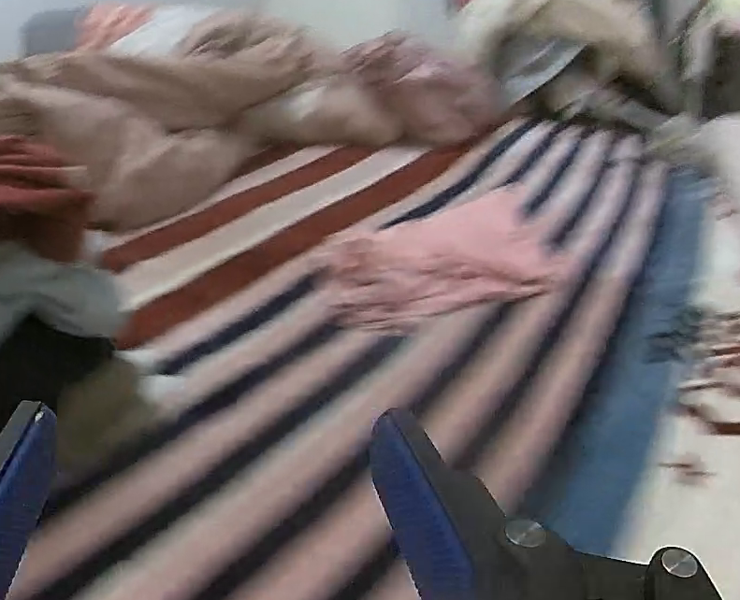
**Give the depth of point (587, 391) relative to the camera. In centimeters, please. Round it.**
around 49 cm

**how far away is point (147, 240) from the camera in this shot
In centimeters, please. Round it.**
around 74 cm

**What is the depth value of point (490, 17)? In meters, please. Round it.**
around 1.61 m

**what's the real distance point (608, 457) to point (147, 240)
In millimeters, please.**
around 626 mm

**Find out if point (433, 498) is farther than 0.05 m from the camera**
yes

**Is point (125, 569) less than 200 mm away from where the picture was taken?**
no

